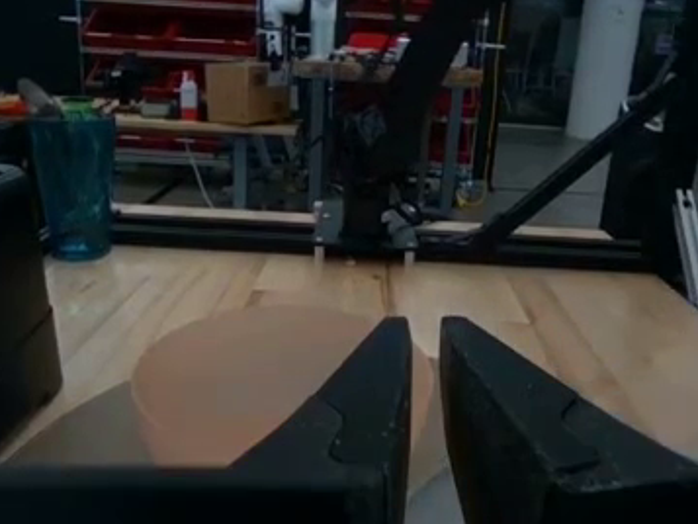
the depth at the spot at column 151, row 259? 75.1 centimeters
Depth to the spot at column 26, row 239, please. 42.9 centimeters
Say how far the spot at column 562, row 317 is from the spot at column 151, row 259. 46.5 centimeters
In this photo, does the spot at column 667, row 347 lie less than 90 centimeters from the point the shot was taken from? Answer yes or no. yes
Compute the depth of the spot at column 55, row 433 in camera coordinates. 42.1 centimeters
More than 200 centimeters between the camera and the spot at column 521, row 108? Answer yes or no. yes
